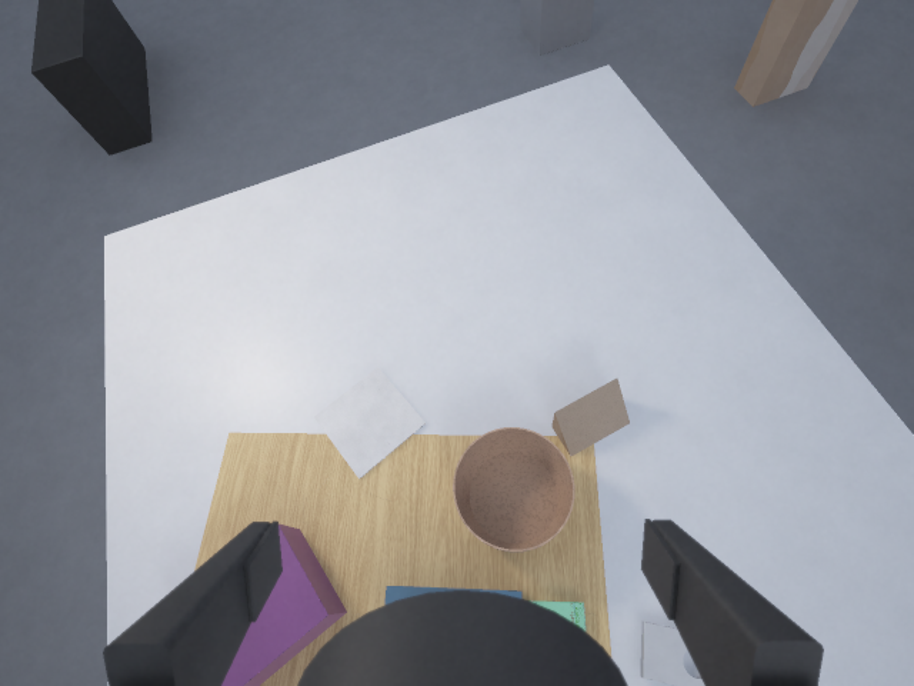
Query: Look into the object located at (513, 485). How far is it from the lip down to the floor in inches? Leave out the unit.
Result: 2.2
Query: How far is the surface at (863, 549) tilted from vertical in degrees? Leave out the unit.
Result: 90
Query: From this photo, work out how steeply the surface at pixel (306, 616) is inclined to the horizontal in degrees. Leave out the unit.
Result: 0
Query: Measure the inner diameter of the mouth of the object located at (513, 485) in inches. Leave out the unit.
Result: 4.2
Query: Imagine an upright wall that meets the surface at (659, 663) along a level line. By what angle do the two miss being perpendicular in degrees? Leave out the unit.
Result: 0
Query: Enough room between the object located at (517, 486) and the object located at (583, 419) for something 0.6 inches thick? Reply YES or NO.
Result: YES
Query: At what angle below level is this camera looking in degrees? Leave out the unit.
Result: 63
